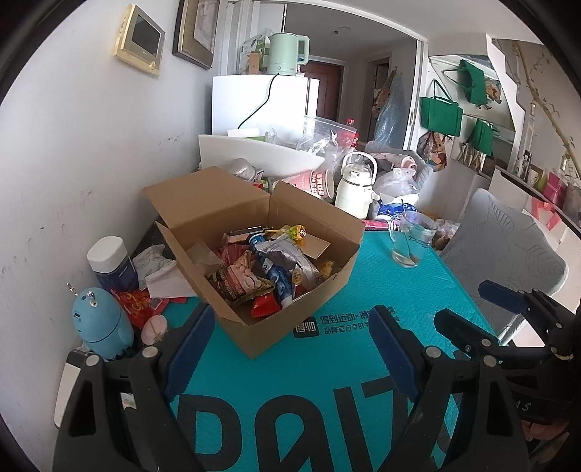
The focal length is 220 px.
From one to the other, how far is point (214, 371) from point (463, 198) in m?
2.40

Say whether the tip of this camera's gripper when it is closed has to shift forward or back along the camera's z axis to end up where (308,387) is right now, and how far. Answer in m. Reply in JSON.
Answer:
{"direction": "forward", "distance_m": 0.113}

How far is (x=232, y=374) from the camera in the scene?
0.25 metres

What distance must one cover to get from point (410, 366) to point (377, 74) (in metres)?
3.52

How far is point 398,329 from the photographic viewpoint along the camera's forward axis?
86 millimetres

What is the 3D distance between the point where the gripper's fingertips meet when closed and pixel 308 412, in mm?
189

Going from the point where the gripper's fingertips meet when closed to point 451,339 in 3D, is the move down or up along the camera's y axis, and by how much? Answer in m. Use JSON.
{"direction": "down", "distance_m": 0.027}

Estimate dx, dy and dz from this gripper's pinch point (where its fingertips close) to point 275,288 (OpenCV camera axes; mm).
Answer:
(-21, 31, 210)

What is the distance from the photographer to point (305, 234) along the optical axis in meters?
0.39

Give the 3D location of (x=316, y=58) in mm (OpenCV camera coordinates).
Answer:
(442, -3097, 2710)

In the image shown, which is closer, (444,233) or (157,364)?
(157,364)

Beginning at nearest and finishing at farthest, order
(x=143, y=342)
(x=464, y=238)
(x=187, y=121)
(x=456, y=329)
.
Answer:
(x=456, y=329) < (x=143, y=342) < (x=464, y=238) < (x=187, y=121)

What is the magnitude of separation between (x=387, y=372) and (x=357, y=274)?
0.691ft

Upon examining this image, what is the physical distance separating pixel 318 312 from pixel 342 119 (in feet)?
12.34

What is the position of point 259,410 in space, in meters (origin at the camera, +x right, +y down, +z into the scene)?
(-0.036, 0.198, 0.213)

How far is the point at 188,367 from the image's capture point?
3.02 inches

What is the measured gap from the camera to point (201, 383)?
23.2cm

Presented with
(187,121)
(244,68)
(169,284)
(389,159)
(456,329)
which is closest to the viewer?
(456,329)

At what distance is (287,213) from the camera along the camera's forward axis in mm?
462

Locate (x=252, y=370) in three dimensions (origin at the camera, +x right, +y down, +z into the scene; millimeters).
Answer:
(-49, 164, 258)

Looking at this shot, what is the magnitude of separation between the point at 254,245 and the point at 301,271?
87 mm

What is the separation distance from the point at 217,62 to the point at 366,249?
1.49 m

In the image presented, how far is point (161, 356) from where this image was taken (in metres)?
0.07

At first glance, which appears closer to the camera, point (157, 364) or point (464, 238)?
point (157, 364)

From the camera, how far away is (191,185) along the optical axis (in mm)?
485

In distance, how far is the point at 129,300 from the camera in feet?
0.94

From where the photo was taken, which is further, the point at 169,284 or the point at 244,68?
the point at 244,68
